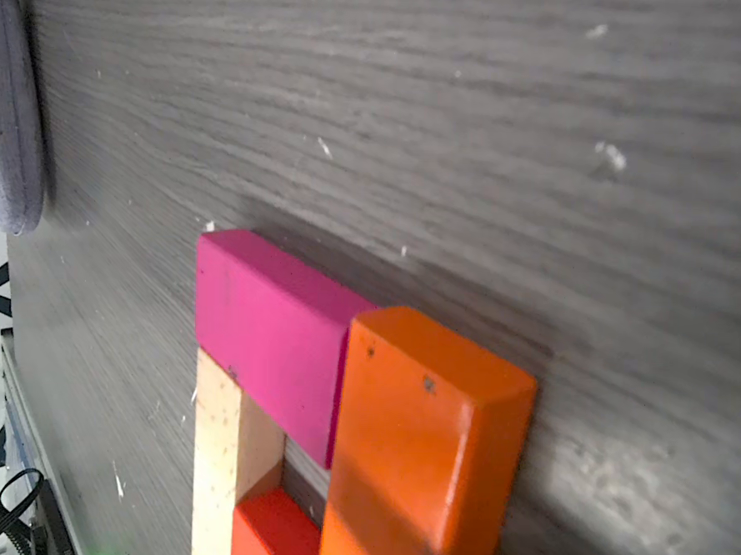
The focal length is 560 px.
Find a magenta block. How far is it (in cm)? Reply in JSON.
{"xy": [277, 316], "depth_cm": 11.5}
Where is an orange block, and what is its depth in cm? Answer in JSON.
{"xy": [438, 402], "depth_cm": 8.2}
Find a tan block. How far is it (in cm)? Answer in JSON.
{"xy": [237, 433], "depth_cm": 13.8}
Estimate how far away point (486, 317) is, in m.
0.091
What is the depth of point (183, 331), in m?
0.194
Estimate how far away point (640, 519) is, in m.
0.074
